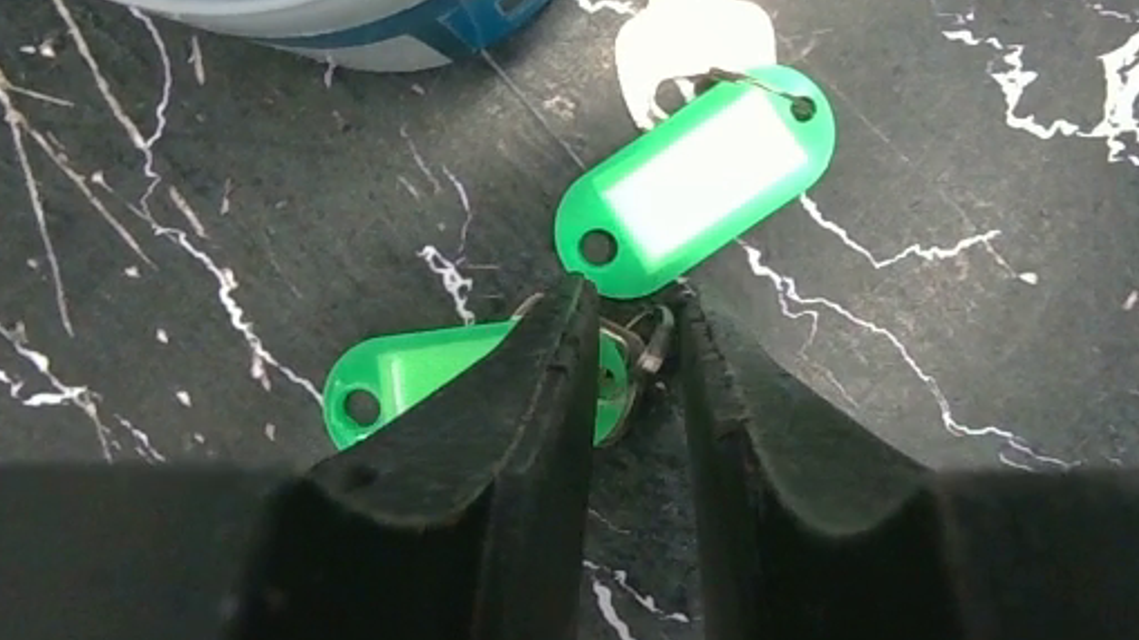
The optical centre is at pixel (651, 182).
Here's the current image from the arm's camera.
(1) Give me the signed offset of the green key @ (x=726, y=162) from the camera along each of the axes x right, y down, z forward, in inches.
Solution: 0.5, -0.1, 6.0
